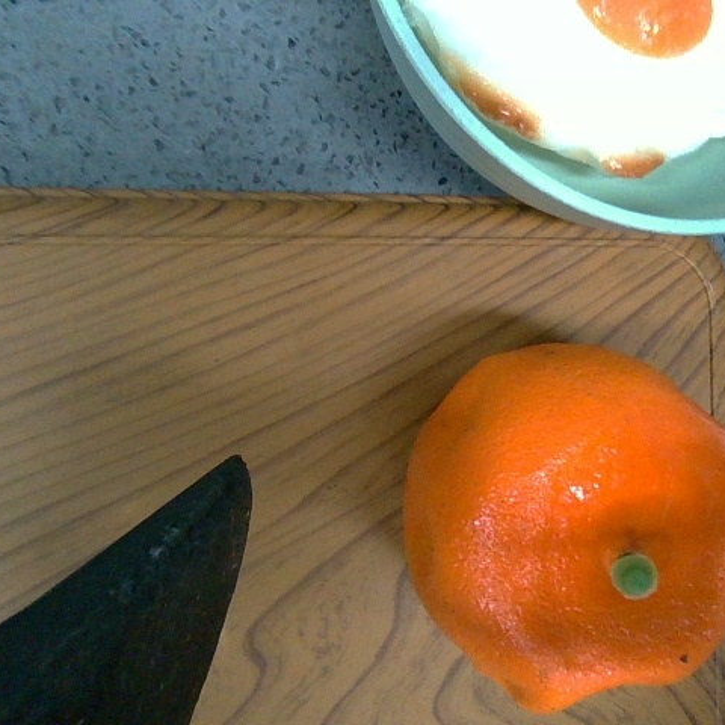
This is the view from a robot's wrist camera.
1. Depth of the orange at <582, 532> from the viewer? Roughly is fine.
0.10 m
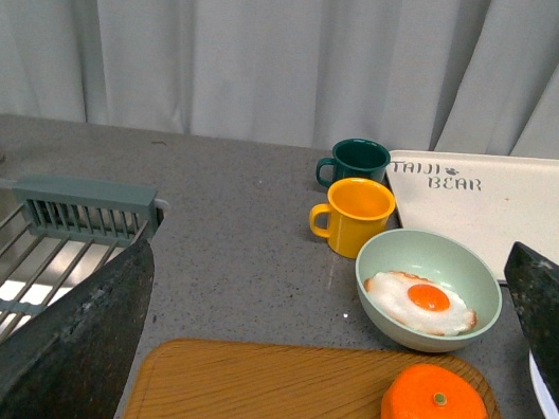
2. Depth of the orange at <428, 394> from the viewer? Roughly is fine.
0.29 m
